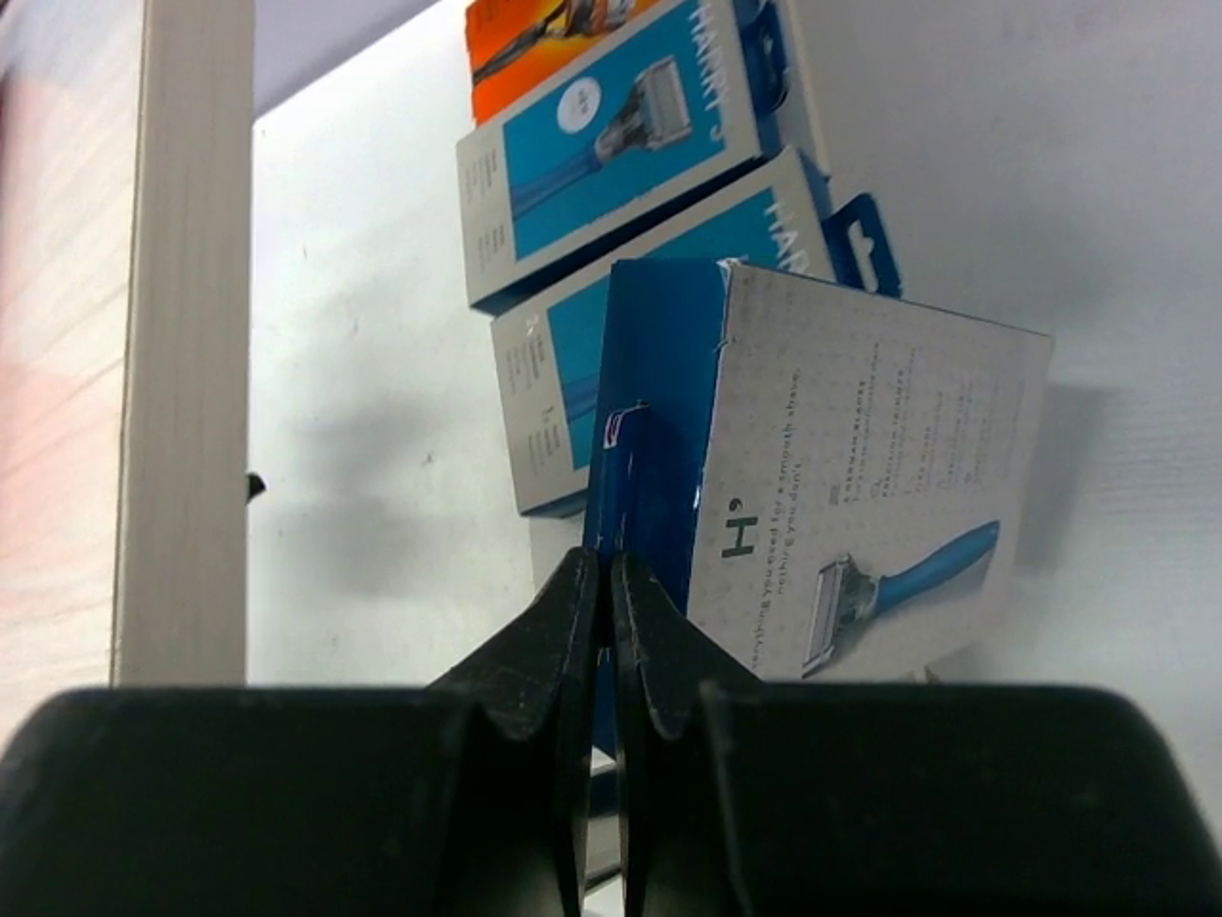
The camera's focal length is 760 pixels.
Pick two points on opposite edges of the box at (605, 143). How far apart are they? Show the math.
True size ≈ 19.6 cm
Endpoints: (462, 229), (774, 44)
Size in the image = √((774 - 462)² + (229 - 44)²) = 363 px
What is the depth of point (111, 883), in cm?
2.9
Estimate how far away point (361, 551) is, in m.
0.629
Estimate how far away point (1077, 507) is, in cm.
31.9
